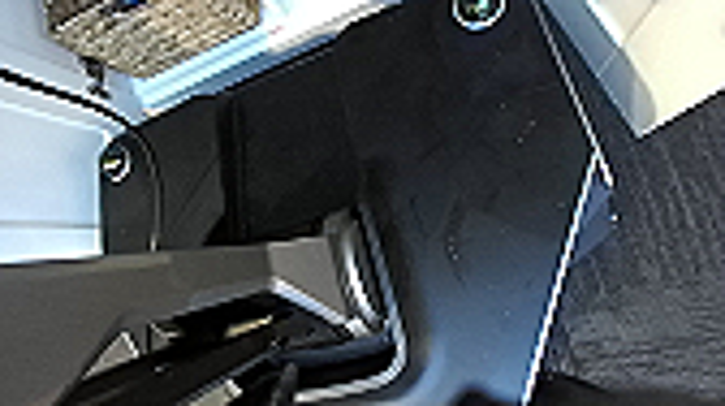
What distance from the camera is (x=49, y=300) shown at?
0.427ft

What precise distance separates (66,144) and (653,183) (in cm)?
96.3

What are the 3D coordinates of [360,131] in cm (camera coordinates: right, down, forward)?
(1.0, -8.8, 44.6)

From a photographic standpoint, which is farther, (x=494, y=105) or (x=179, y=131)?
(x=179, y=131)

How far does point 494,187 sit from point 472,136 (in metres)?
0.061

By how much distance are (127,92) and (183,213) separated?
1.461 feet

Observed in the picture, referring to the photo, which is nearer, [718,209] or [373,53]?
[373,53]

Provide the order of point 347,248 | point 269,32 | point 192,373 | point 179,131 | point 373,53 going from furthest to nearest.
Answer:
1. point 269,32
2. point 179,131
3. point 373,53
4. point 347,248
5. point 192,373

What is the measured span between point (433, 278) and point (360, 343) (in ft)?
0.394

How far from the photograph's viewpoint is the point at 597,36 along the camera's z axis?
0.497 m

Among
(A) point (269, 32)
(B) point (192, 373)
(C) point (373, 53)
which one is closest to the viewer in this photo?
(B) point (192, 373)

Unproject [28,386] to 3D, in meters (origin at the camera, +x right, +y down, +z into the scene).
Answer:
(-0.103, 0.057, 0.118)

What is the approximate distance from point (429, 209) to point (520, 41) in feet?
0.665

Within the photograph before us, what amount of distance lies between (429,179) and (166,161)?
382mm

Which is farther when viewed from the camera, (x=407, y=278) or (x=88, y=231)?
(x=88, y=231)

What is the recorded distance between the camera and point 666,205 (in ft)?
1.876

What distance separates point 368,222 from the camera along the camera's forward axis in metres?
0.382

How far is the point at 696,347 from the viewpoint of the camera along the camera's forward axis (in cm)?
54.2

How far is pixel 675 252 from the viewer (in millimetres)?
563

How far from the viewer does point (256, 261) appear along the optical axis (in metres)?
0.245

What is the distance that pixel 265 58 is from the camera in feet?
2.522

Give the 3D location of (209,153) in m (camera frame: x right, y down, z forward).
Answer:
(-0.198, -0.073, 0.521)

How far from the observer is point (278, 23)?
0.729 m
